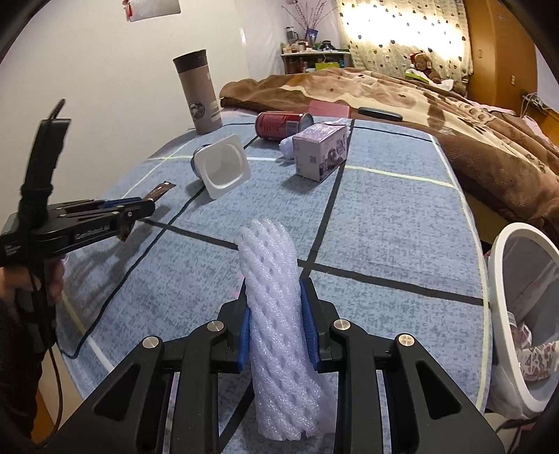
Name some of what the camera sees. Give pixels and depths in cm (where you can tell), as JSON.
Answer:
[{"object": "white bin", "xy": [503, 314]}, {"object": "sachet", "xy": [159, 190], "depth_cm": 22.5}, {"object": "white foam net sleeve", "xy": [274, 307]}]

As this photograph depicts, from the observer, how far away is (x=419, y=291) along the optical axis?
0.421 feet

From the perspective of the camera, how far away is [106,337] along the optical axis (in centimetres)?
13.2

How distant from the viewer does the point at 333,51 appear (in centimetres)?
153.5

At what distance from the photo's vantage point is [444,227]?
159 mm

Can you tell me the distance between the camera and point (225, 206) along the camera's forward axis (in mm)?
228

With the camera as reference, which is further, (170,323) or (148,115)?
(148,115)

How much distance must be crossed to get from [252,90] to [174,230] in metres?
0.71

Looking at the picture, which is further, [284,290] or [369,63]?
[369,63]

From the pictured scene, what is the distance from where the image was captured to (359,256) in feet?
0.52

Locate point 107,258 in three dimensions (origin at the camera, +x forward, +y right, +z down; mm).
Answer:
(200, -202, 32)

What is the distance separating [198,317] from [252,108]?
62.6 centimetres

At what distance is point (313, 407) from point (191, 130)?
0.57 meters

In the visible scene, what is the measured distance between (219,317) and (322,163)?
7.43 inches

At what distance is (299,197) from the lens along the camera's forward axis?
0.722 ft

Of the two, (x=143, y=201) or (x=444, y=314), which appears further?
(x=143, y=201)

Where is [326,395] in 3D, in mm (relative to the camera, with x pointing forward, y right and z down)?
(63, 20, 62)

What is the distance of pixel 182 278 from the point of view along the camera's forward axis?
17.0 cm
